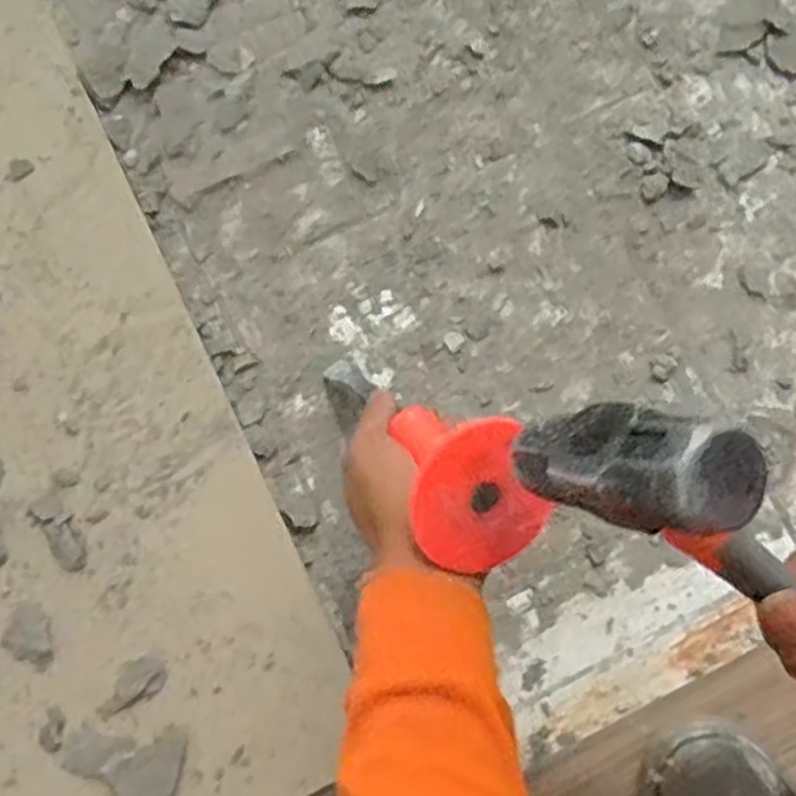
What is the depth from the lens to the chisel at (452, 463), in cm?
48.0
